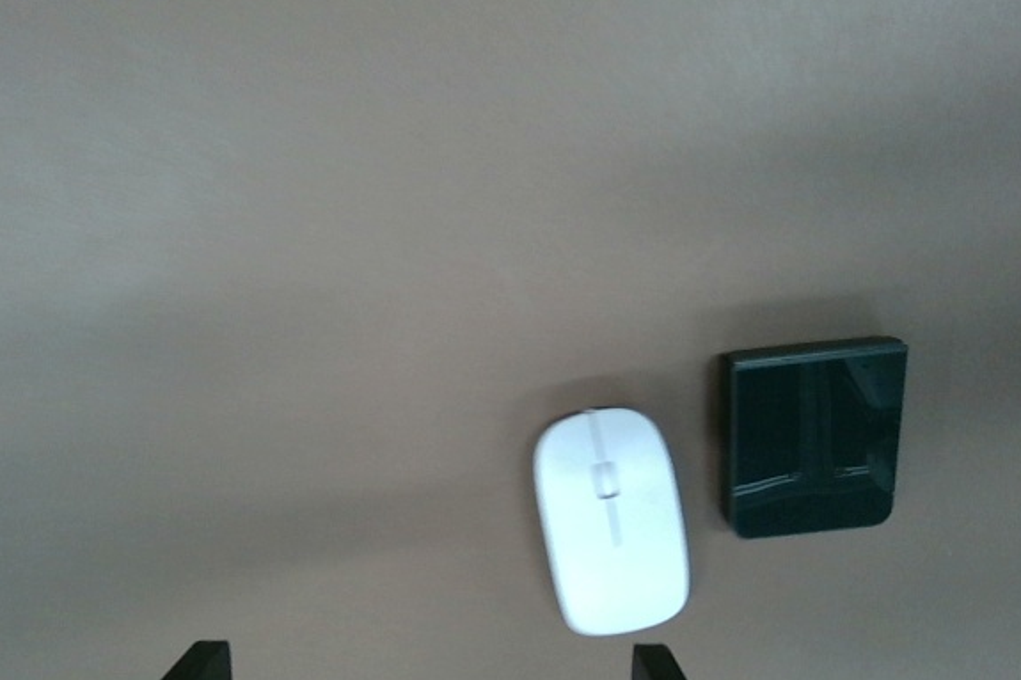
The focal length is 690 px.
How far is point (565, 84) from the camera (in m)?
0.26
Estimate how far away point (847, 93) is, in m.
0.26
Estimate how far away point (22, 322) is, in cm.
29.0
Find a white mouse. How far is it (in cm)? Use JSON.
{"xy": [604, 471], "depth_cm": 28.9}
